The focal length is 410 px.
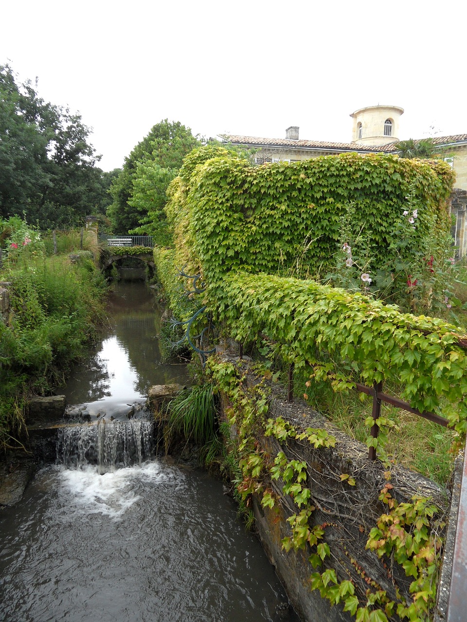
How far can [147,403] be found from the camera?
7.54 meters

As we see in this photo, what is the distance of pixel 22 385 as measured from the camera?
7160 millimetres

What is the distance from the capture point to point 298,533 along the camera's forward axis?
3.45m

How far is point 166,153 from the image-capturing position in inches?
755

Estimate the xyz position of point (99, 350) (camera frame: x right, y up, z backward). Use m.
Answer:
(-3.94, -1.17, -12.09)

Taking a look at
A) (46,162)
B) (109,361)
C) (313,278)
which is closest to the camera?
(313,278)

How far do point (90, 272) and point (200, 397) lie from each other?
11224 millimetres

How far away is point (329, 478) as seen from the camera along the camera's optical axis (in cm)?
327

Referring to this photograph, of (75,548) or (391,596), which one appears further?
(75,548)

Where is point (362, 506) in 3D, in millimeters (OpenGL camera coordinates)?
(910, -1382, -2898)

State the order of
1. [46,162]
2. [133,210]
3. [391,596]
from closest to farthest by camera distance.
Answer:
1. [391,596]
2. [46,162]
3. [133,210]

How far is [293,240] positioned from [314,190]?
899 millimetres

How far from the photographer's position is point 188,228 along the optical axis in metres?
7.75

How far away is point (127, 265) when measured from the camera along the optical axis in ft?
124

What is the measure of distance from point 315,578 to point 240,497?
7.99ft

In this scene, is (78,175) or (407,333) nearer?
(407,333)

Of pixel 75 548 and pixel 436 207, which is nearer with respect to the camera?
pixel 75 548

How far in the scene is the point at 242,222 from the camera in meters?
6.81

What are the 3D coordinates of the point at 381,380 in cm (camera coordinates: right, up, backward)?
(105, -49, -290)

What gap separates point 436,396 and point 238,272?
169 inches

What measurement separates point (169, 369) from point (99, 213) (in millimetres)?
35195

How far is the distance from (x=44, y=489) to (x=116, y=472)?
3.52 feet

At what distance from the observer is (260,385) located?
482 centimetres
